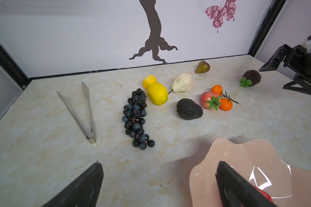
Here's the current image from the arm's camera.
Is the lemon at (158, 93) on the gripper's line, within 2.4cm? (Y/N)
N
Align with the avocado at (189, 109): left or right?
right
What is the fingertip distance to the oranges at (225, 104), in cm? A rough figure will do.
roughly 37cm
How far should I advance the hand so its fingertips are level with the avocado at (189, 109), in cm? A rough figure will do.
roughly 23cm
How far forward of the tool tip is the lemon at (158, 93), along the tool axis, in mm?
roughly 283mm
